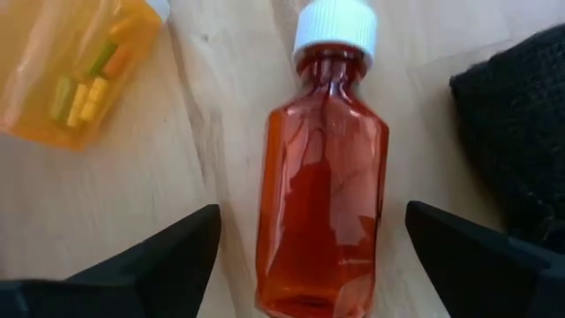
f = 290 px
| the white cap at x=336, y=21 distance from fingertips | 7 centimeters. |
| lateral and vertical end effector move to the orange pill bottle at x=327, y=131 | Right 0 centimeters, up 4 centimeters. |
